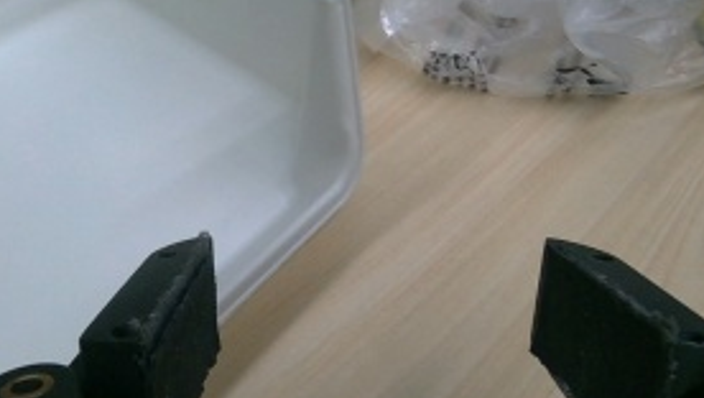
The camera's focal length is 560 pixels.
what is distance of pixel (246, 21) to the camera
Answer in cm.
21.7 centimeters

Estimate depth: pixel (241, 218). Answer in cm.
19.8 centimeters

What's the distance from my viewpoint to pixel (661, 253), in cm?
20.1 centimeters

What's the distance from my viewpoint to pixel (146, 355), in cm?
6.6 centimeters

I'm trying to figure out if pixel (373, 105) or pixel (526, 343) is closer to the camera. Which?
pixel (526, 343)

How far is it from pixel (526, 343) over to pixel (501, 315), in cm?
1.2 centimeters

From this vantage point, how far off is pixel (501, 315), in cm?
18.3 centimeters

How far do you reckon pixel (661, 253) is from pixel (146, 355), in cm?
19.1 centimeters

